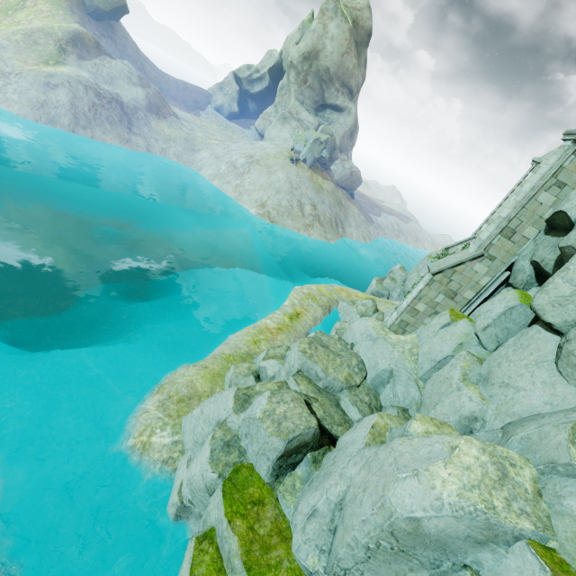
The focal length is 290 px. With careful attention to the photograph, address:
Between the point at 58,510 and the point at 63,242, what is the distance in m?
23.4

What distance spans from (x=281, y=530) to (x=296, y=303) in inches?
627

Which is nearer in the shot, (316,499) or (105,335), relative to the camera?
(316,499)

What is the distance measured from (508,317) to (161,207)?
31772mm

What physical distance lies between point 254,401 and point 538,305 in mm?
8892

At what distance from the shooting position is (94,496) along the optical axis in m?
9.52

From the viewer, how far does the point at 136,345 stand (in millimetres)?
14508

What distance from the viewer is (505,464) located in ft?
19.7

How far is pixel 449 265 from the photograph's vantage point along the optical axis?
41.3ft

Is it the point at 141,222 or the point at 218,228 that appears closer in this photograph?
the point at 141,222

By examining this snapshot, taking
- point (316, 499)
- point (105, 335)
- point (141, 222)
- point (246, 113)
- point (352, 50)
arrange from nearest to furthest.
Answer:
point (316, 499), point (105, 335), point (141, 222), point (352, 50), point (246, 113)

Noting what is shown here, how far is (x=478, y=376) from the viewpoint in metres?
9.13

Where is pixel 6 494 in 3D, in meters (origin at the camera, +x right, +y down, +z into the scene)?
(-8.32, 6.11, 8.52)

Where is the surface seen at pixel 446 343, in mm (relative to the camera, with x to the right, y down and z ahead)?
(6132, 2137, 11117)

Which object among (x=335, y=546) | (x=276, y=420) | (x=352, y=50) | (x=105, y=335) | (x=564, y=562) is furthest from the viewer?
(x=352, y=50)

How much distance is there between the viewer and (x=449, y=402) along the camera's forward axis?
360 inches

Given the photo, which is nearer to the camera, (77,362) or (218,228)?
(77,362)

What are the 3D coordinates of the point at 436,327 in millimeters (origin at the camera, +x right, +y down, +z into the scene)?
(6097, 1603, 11789)

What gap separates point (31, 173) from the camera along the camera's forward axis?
2659 centimetres

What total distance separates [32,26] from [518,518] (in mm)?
54090

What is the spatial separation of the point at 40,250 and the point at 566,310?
33.3 m

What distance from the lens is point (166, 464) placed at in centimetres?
1056

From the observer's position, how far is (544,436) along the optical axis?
20.6ft
